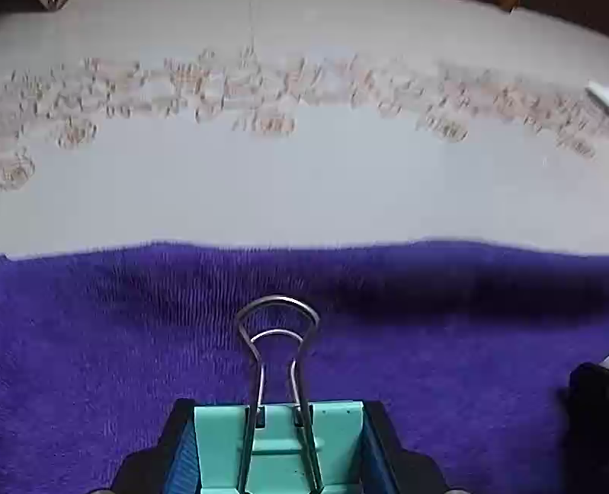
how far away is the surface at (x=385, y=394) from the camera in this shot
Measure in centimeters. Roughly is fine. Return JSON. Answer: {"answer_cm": 16}
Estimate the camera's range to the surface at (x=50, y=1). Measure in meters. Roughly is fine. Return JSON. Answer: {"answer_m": 1.41}
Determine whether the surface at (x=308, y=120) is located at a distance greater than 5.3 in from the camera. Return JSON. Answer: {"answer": true}
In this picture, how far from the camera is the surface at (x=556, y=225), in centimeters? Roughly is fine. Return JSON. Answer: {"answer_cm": 24}
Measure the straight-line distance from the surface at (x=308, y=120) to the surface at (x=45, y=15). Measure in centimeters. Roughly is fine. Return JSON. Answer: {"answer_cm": 169}
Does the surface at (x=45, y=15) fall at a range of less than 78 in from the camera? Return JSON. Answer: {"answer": true}
